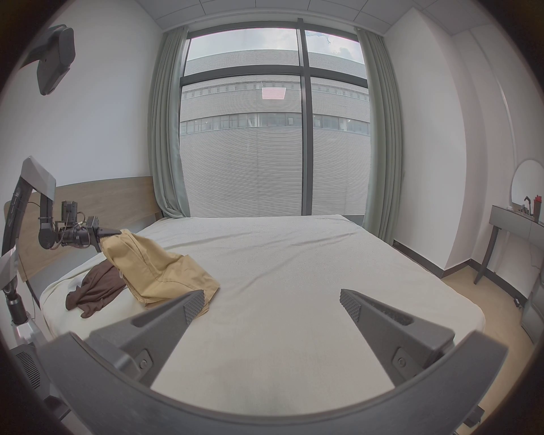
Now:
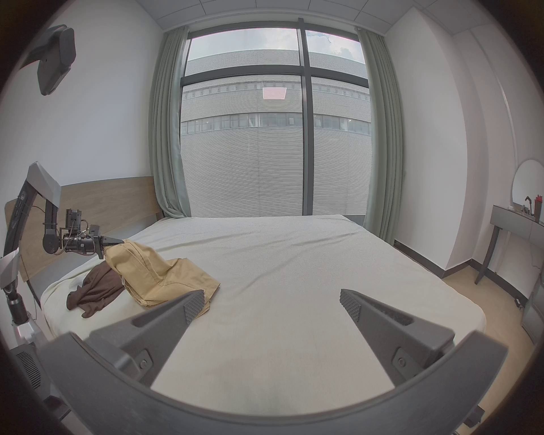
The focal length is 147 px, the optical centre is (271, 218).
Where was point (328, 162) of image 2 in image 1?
[326, 162]
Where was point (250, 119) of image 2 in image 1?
[249, 119]
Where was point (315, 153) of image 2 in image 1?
[314, 153]
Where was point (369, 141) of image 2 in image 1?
[368, 141]
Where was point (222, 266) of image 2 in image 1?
[221, 266]
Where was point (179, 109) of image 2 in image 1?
[178, 109]
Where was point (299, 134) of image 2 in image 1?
[298, 134]
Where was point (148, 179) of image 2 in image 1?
[147, 179]
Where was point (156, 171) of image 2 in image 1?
[155, 171]
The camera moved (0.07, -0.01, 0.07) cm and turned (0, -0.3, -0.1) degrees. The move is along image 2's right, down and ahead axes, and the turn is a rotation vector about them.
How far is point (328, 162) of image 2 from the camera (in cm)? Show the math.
In image 1: (326, 162)
Lens distortion: small
With the camera's turn undone = (326, 162) rotated by (0, 0.3, 0.1) degrees = (327, 162)
Disparity in x = 327 - 328 = -1 px, too small to triangulate
Estimated depth ~ 140.5 cm
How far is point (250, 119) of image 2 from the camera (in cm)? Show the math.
In image 1: (249, 119)
Lens distortion: too large to triangulate
Estimated depth ~ 136.2 cm
